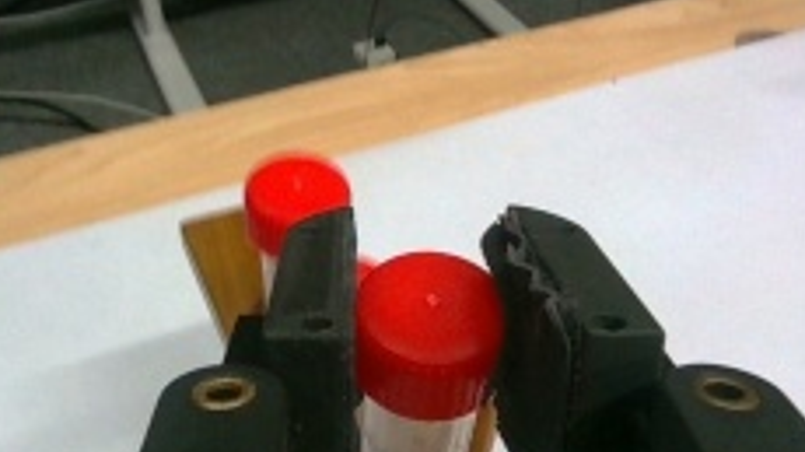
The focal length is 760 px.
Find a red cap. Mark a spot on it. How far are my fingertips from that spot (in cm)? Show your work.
Where the fingertips would meet: at (422, 300), depth: about 11.4 cm
Red cap: at (425, 296), depth: about 9.8 cm
Ahead = object depth - fingertip depth = 9.8 - 11.4 = -1.6 cm
Right of the fingertips: about -0.1 cm
Down from the fingertips: about -0.2 cm
Distance = sqrt(ahead^2 + right^2 + down^2) = sqrt((-1.6)^2 + (-0.1)^2 + (-0.2)^2) = 1.6 cm
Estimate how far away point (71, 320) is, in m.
0.297
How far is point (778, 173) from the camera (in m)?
0.369
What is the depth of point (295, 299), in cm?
8.4
